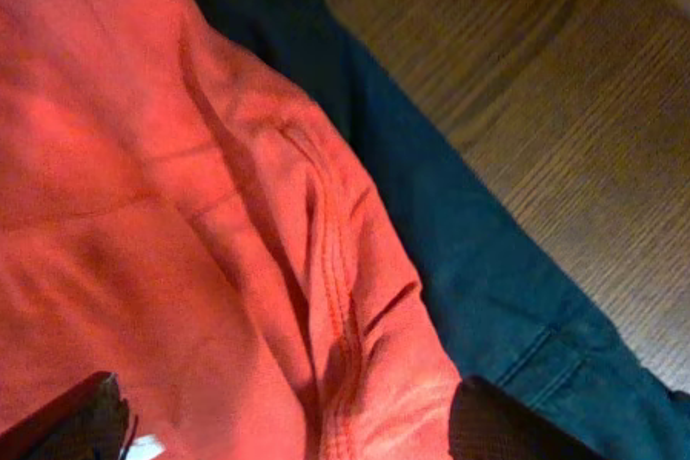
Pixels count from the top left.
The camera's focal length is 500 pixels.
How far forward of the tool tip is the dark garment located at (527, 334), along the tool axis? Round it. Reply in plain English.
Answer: Depth-wise, along the approach, the dark garment located at (527, 334) lies in front of the fingers by 7 cm.
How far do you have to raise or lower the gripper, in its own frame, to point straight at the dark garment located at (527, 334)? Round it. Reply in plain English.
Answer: In gripper coordinates, the vertical correction needed to align with the dark garment located at (527, 334) is 4 cm down.
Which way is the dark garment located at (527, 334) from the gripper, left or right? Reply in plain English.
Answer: To reach the dark garment located at (527, 334), the hand has to go right.
